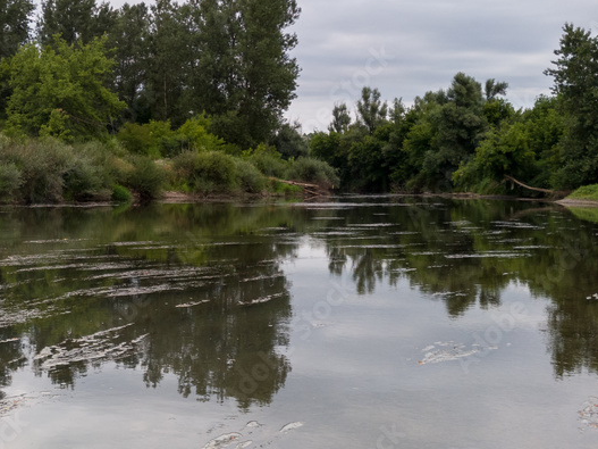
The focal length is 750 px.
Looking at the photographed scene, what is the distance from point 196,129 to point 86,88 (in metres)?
7.61

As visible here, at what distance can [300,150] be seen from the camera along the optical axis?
69136 mm

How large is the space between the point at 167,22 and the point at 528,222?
143ft

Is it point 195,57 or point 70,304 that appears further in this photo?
point 195,57

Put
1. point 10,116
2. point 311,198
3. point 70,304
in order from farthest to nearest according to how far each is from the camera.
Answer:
point 311,198 > point 10,116 > point 70,304

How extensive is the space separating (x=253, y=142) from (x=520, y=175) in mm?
20506

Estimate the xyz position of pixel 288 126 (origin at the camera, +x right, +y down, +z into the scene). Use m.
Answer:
(-0.99, -8.86, 68.15)

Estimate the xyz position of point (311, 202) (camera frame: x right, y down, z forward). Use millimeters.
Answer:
(645, -1246, 43012)

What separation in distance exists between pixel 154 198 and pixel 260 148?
17.3 metres

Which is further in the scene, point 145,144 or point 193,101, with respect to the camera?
point 193,101

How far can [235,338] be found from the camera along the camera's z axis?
6873 mm

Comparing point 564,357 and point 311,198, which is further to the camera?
point 311,198

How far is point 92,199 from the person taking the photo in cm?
3265

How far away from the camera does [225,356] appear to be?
6.22m

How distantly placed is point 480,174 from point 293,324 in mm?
55752

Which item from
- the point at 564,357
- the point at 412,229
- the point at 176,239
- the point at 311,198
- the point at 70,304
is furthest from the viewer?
the point at 311,198

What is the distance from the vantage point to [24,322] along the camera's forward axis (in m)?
7.01

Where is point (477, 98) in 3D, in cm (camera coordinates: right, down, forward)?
(1579, -1138, 6972)

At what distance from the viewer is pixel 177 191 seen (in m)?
39.2

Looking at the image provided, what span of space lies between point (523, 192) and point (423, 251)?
46.2m

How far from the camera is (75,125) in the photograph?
4335 cm

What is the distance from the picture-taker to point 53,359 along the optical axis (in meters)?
5.87

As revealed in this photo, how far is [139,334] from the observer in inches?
269
